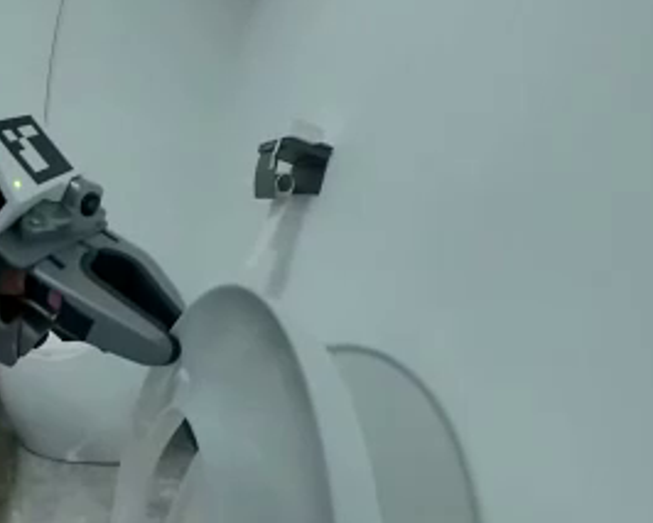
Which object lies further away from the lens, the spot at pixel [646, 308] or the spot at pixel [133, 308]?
spot at pixel [646, 308]

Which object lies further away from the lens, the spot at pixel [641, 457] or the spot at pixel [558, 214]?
spot at pixel [558, 214]

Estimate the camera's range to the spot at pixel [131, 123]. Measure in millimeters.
1524

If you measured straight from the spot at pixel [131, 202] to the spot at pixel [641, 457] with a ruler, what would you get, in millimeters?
1776

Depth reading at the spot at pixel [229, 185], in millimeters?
1415

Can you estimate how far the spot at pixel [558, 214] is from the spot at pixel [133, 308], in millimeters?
440

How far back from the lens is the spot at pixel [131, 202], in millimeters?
1549

